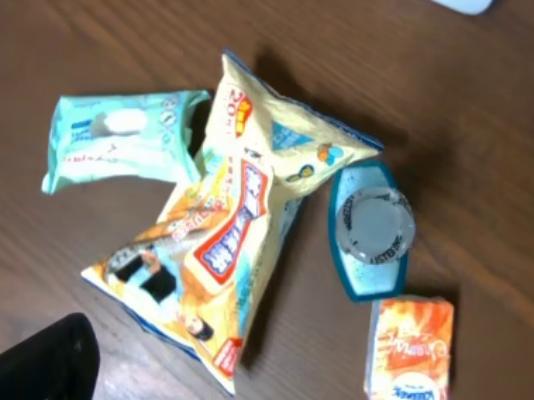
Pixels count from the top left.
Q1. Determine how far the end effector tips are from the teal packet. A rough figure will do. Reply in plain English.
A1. Around 289 millimeters, I'd say.

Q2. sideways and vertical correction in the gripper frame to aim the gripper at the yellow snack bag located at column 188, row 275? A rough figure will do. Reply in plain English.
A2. It's 84 millimeters to the left and 113 millimeters down.

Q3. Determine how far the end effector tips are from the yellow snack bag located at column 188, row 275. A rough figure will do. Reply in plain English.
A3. Around 224 millimeters, I'd say.

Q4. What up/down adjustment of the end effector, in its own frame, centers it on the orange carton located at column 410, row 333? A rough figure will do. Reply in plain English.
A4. In the tool frame, the vertical correction needed to align with the orange carton located at column 410, row 333 is 154 millimeters down.

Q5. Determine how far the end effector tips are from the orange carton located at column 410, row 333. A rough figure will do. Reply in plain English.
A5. Around 236 millimeters, I'd say.

